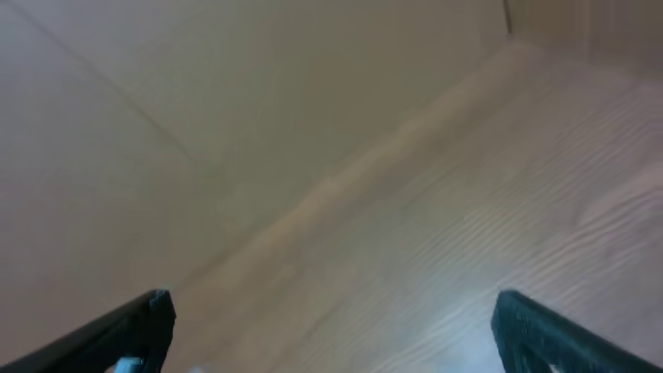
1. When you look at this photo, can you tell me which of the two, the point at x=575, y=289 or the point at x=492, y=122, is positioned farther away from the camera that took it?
the point at x=492, y=122
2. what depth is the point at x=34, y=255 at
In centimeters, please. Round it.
59 cm
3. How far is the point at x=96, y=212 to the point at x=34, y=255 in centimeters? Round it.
13 cm
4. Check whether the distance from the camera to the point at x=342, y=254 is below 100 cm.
yes
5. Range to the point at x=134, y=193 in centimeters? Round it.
60 cm
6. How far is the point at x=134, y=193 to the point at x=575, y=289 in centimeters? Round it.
69 cm
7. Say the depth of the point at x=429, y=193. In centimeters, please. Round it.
58 cm
